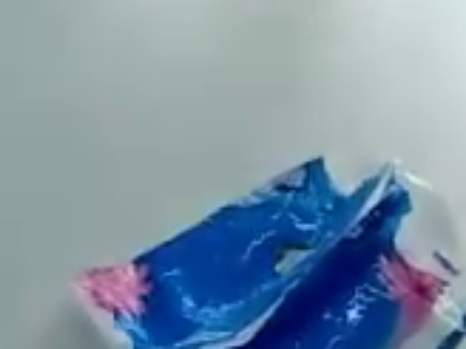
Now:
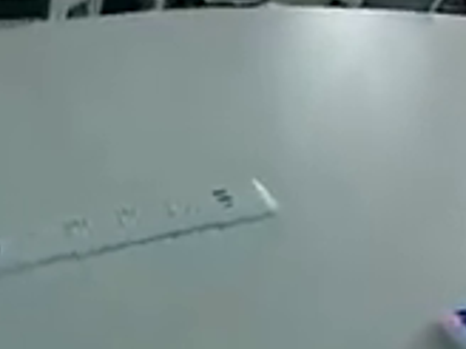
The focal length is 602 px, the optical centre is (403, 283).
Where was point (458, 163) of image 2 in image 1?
[194, 4]
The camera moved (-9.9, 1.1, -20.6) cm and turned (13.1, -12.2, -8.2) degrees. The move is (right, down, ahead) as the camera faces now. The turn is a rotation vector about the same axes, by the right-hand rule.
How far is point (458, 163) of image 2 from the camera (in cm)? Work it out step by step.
Match in image 1: (194, 4)
Lens distortion: too large to triangulate
Depth by eye ≈ 64.2 cm
